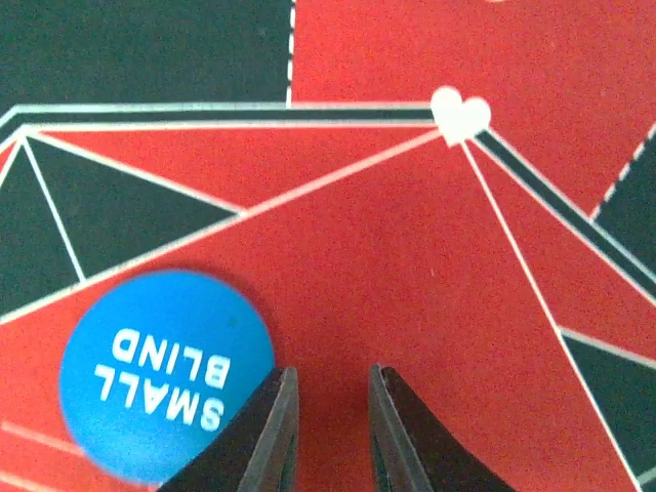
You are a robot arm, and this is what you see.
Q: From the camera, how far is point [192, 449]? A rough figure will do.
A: ~0.09 m
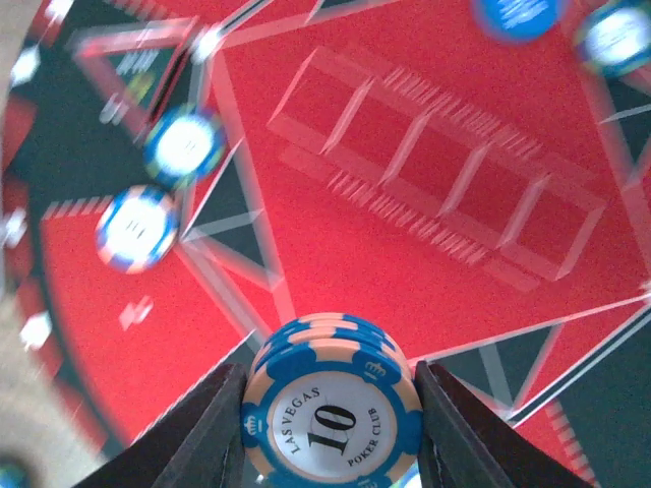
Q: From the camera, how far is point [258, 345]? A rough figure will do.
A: ~0.22 m
